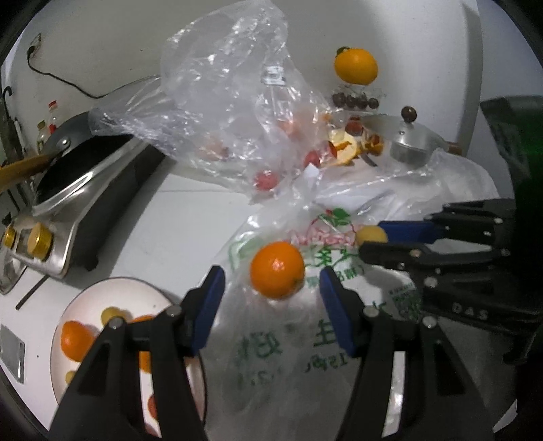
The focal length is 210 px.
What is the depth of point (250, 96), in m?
0.22
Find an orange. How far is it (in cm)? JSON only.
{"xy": [278, 267], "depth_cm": 14.3}
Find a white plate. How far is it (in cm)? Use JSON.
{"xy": [132, 296], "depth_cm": 14.4}
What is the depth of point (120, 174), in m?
0.21
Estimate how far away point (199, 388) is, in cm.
9.0
